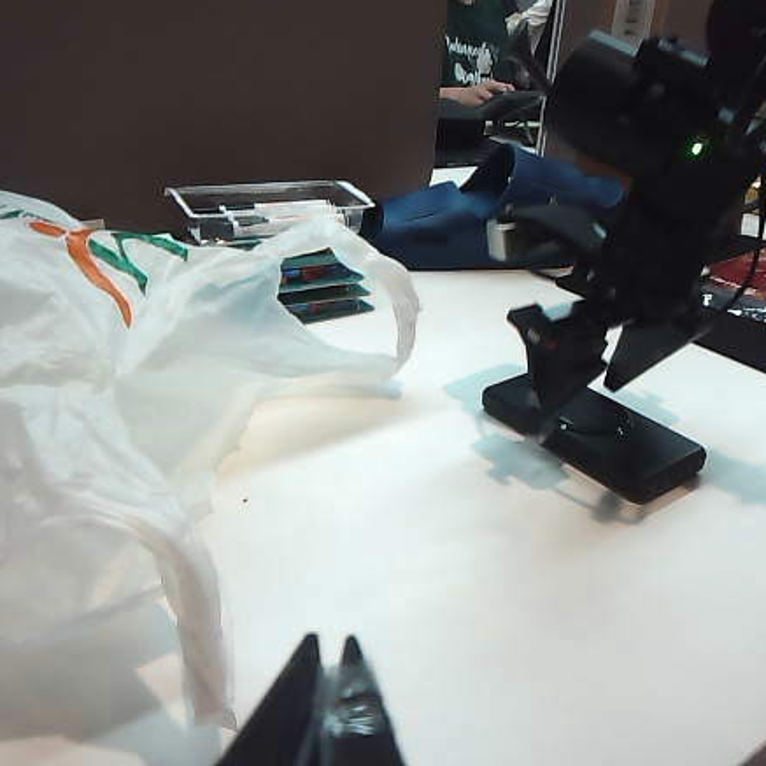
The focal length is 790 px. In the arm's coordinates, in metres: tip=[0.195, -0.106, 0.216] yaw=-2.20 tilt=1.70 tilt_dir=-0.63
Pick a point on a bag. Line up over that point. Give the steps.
Bag: pixel (49, 379)
Where the gripper would land: below the image
Error right in the image ≈ -0.130 m
Error up in the image ≈ 0.209 m
Image right, in the arm's axes = (cos(yaw), sin(yaw)) = (cos(-2.20), sin(-2.20)) = (-0.589, -0.808)
Image up, in the arm's axes = (-sin(yaw), cos(yaw)) = (0.808, -0.589)
Move = error right × image right + error up × image up = -0.130 × (-0.589, -0.808) + 0.209 × (0.808, -0.589) = (0.245, -0.018) m
New position = tip + move = (0.195, -0.106) + (0.245, -0.018) = (0.440, -0.124) m
Distance to move = √(0.245² + (-0.018)²) = 0.246 m
Lined up before the move (within 0.02 m)? 0.246 ≥ 0.02, so no
